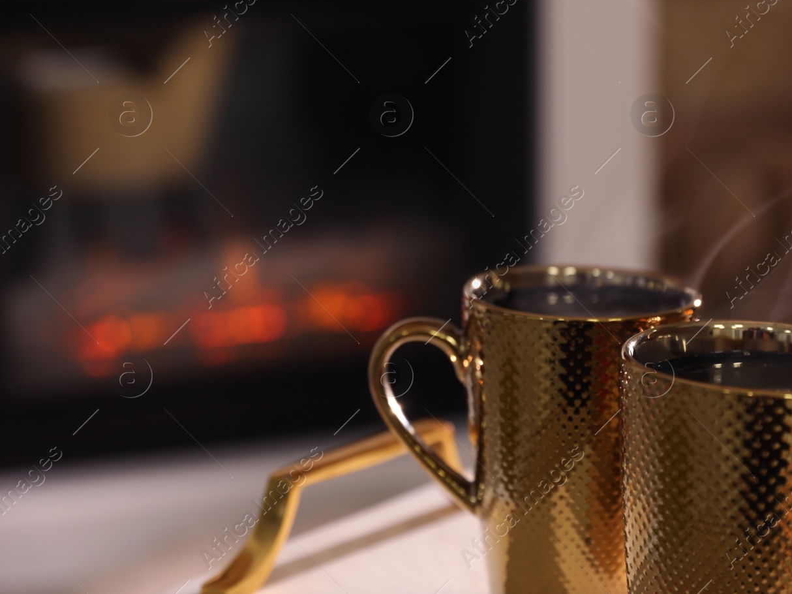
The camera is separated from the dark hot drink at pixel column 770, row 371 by 17.2 in.
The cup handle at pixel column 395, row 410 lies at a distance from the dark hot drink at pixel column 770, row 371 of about 5.0 in.
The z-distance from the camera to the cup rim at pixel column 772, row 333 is 17.3 in.
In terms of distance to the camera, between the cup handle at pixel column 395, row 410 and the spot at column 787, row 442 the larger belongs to the cup handle at pixel column 395, row 410.
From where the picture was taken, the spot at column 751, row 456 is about 15.4 in away.
